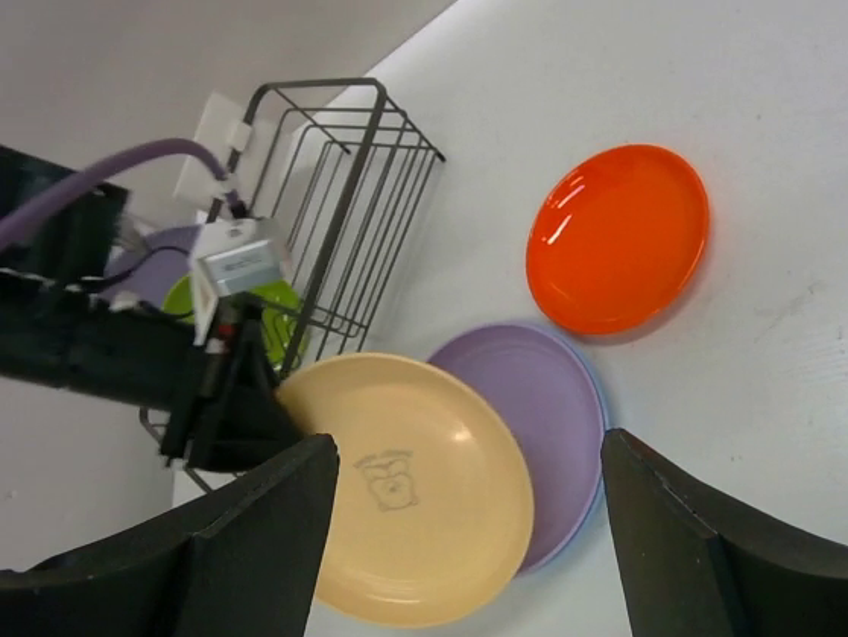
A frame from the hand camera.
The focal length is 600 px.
Prompt: Would the red-orange plate @ 616,244 survive a crop that discards the left half of the image?
Response: yes

Prompt: Measuring sideways from the green plate @ 278,324, which edge of the frame, left or right, could a ruler reach in the shortest distance?
Response: left

